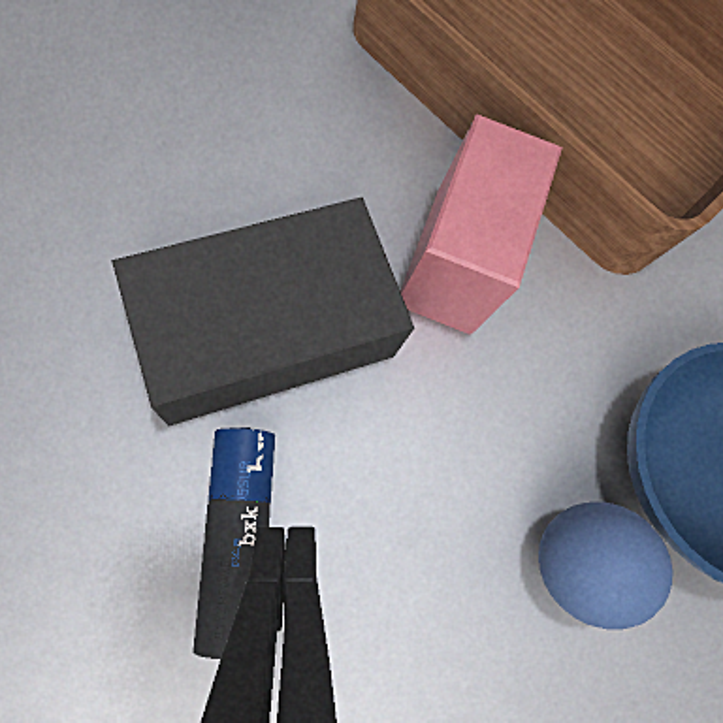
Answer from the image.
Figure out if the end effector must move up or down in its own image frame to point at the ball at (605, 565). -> down
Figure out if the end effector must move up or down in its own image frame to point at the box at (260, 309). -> up
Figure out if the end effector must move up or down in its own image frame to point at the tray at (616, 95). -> up
